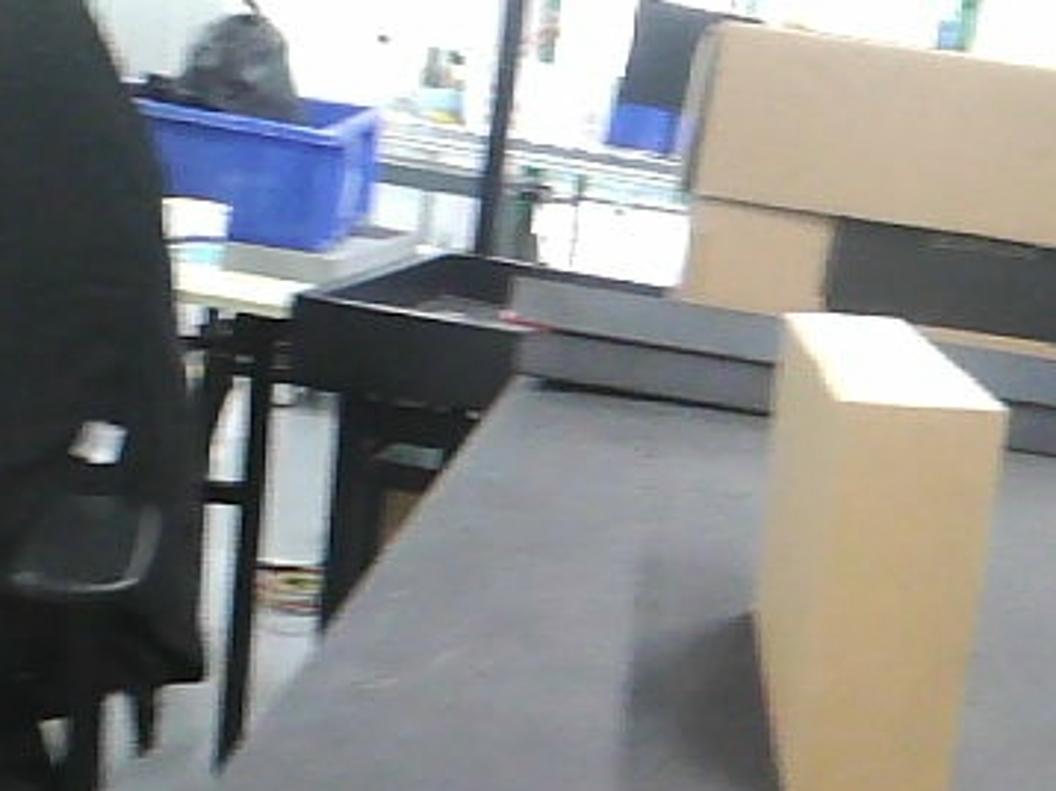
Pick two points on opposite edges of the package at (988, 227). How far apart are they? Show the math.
Real size: about 21.2 cm
Endpoints: (974, 336), (1011, 65)
Apparent size = sqrt((1011 - 974)^2 + (336 - 65)^2) = 274 px
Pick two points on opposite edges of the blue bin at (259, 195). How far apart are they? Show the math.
Real size: about 15.1 cm
Endpoints: (259, 119), (259, 243)
Apparent size = 243 - 119 = 124 px
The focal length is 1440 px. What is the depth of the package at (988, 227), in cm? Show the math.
Depth = focal length * real size / apparent size = 1440 * 21.2 / 274 = 111.4 cm
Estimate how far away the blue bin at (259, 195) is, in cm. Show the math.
Depth = focal length * real size / apparent size = 1440 * 15.1 / 124 = 175.4 cm
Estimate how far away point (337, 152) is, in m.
1.839
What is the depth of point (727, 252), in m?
1.187
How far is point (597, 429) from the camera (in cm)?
109.7
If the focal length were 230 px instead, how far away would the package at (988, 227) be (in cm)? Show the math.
Depth = focal length * real size / apparent size = 230 * 21.2 / 274 = 17.8 cm
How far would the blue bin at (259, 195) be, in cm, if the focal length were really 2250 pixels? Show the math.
Depth = focal length * real size / apparent size = 2250 * 15.1 / 124 = 274.0 cm
